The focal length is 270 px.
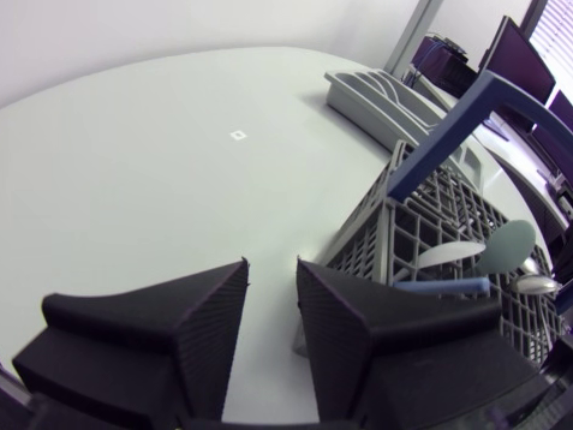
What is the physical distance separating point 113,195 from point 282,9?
24.68 inches

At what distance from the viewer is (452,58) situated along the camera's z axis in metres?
0.973

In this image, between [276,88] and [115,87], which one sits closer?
[115,87]

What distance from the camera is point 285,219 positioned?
0.889 feet

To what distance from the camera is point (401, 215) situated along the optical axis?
151 mm

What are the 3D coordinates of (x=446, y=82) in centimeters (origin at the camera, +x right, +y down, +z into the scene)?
(82.3, -64.9, 108.7)

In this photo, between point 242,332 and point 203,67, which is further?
point 203,67

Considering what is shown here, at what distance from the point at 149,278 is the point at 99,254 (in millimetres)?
48

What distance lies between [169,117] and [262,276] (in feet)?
0.763

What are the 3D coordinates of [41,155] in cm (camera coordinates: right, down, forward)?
(-26.9, -6.0, 20.3)

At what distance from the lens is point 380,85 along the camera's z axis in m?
0.507

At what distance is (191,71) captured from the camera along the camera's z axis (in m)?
0.396

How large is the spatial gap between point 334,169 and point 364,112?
0.489 ft

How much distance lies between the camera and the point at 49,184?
19.2 cm

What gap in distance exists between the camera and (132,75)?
1.121ft

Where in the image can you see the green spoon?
(511, 243)

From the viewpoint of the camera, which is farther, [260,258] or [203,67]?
[203,67]

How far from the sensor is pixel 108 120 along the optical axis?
26.8cm
